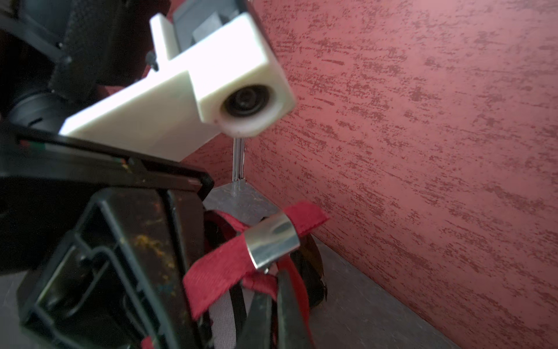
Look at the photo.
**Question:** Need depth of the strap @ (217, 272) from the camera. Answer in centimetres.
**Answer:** Close to 7.7 centimetres.

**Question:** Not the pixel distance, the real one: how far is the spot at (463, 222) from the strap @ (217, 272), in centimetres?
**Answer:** It comes to 47.7 centimetres.

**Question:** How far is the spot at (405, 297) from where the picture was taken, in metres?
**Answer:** Estimated at 0.482 metres.

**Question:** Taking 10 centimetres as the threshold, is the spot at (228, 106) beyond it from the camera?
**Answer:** No.

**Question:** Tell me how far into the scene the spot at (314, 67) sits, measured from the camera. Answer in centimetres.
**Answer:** Around 51.8 centimetres.

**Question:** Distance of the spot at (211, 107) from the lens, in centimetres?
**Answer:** Its depth is about 6.7 centimetres.

